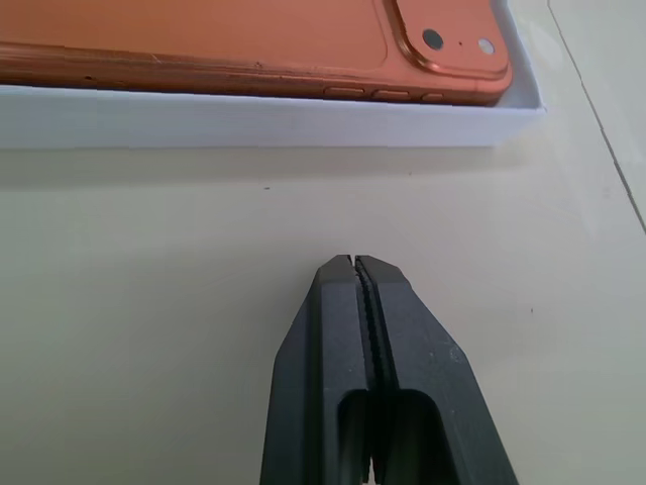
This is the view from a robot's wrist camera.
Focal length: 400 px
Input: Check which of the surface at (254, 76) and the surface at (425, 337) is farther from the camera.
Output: the surface at (254, 76)
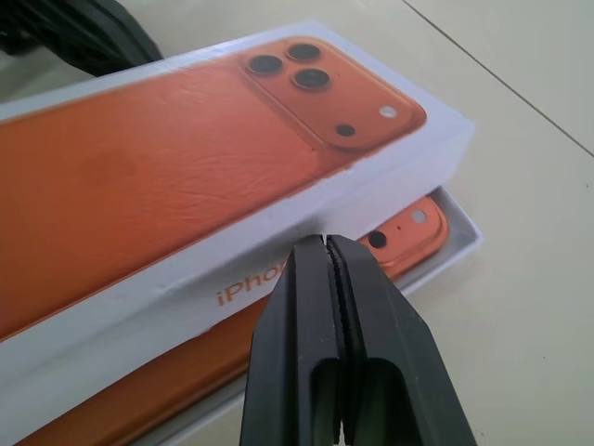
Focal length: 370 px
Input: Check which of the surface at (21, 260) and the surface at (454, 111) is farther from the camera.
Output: the surface at (454, 111)
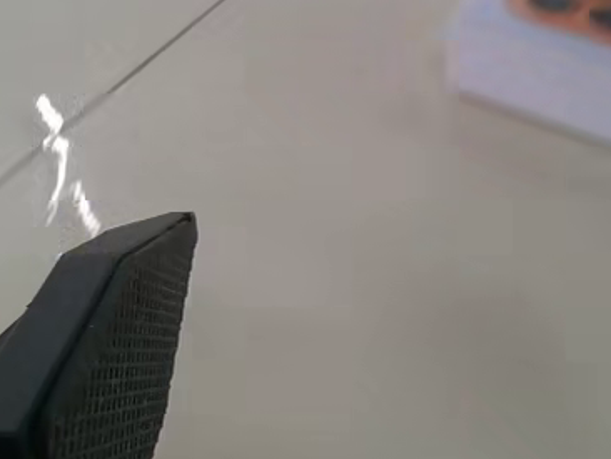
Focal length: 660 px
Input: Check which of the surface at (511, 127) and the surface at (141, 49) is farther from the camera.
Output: the surface at (141, 49)
